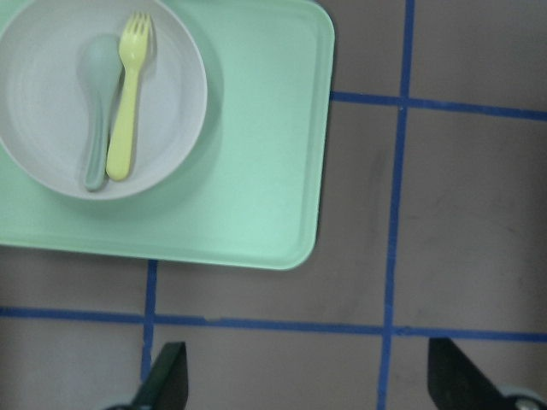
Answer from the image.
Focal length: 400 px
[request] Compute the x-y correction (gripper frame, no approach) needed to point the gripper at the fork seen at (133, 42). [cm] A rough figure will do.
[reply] left by 15 cm, then up by 19 cm
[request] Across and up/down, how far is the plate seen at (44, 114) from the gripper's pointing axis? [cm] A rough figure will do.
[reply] left by 24 cm, then up by 12 cm
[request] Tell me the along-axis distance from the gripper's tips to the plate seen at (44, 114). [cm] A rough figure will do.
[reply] 24 cm
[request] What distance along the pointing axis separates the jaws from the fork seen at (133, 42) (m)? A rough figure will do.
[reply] 0.24 m
